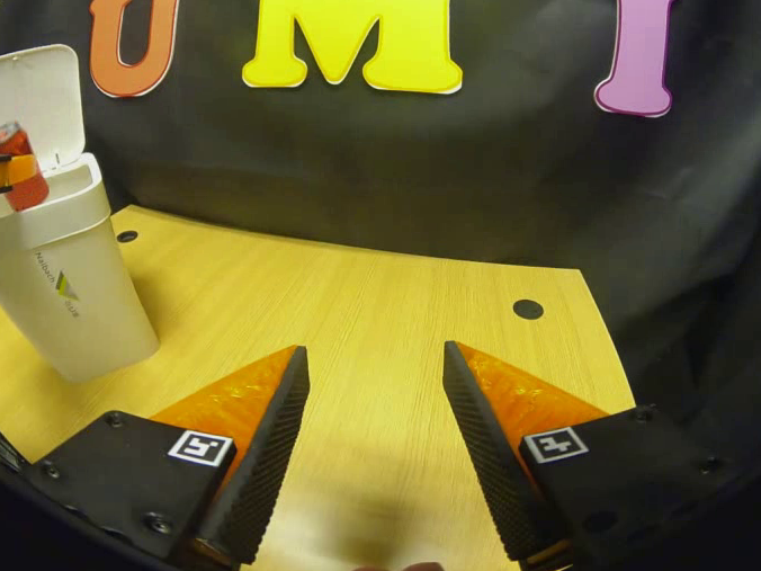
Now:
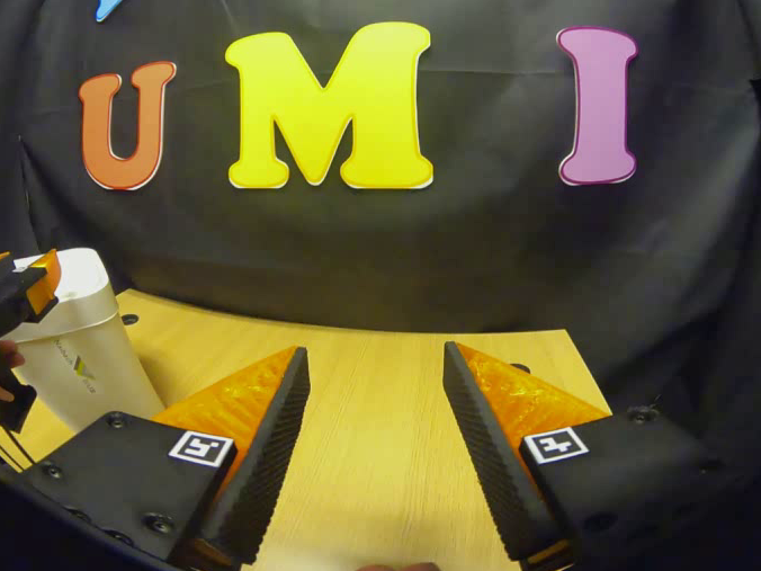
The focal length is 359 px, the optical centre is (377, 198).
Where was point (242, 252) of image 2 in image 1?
[250, 160]
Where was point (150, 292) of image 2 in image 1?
[151, 207]
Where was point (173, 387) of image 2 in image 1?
[166, 312]
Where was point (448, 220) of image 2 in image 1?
[473, 133]
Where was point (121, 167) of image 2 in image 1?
[128, 73]
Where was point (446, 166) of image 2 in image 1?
[476, 75]
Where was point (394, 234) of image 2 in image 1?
[415, 145]
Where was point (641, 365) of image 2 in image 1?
[653, 321]
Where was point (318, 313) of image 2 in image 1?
[326, 229]
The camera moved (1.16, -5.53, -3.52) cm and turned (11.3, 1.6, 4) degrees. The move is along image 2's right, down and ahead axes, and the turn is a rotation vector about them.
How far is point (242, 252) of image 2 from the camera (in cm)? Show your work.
Same point in image 1: (250, 160)
Lens distortion: too large to triangulate
Estimated depth ≈ 63.8 cm
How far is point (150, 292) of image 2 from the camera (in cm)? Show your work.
Same point in image 1: (151, 207)
Lens distortion: too large to triangulate
Estimated depth ≈ 72.9 cm
